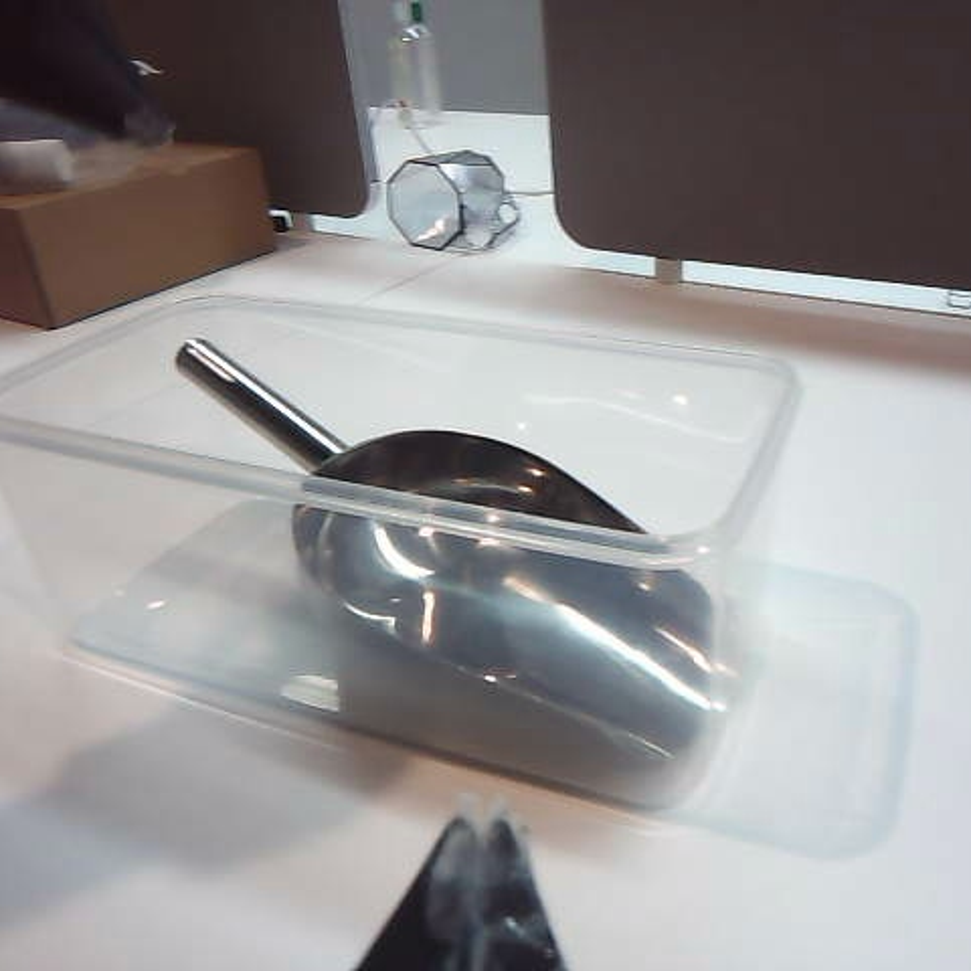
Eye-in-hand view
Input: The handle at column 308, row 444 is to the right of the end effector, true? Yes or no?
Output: No
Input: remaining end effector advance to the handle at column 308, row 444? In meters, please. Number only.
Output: 0.263
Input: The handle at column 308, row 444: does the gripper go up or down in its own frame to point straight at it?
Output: down
